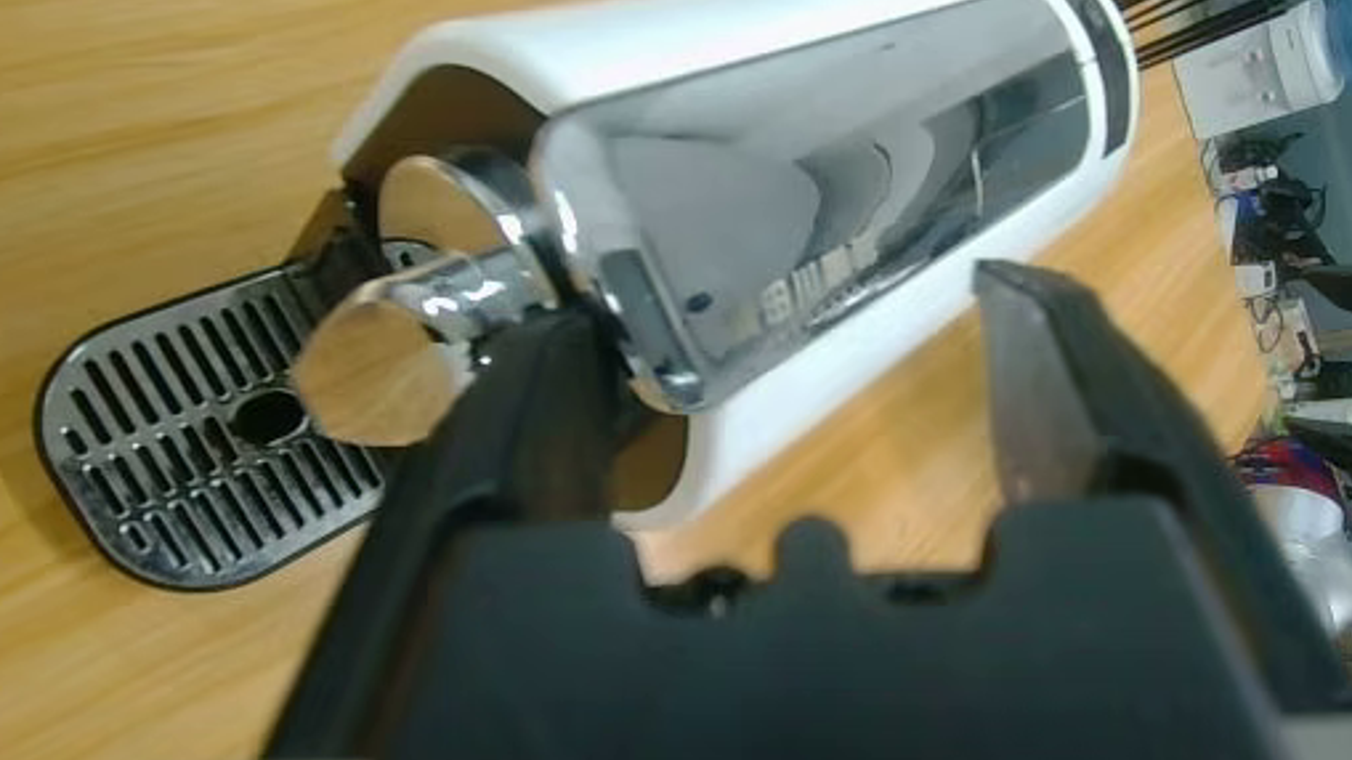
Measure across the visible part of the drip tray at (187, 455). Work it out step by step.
Actual size ~ 8.3 cm
Opposite edges: (152, 310), (260, 573)
Size in pixels = sqrt((260 - 152)**2 + (573 - 310)**2) = 284 px
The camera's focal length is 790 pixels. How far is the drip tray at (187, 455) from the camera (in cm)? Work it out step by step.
Depth = focal length * actual size / size in pixels = 790 * 8.3 / 284 = 23.1 cm
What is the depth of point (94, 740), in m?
0.225
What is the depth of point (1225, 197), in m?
2.392
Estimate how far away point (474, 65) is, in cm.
12.5
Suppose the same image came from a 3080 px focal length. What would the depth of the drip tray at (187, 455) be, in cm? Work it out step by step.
Depth = focal length * actual size / size in pixels = 3080 * 8.3 / 284 = 90.0 cm
